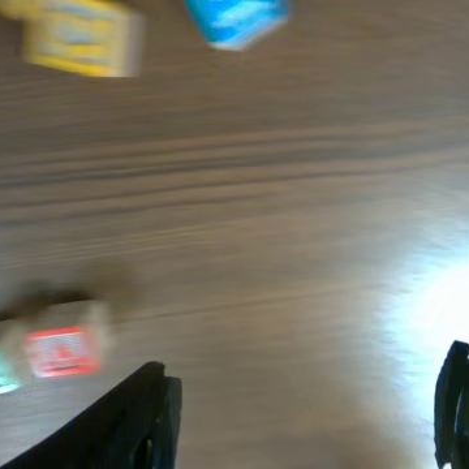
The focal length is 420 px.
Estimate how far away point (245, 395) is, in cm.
28.5
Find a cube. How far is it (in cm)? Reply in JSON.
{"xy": [69, 332], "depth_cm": 23.2}
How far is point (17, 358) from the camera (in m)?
0.24
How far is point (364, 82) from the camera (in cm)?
22.6
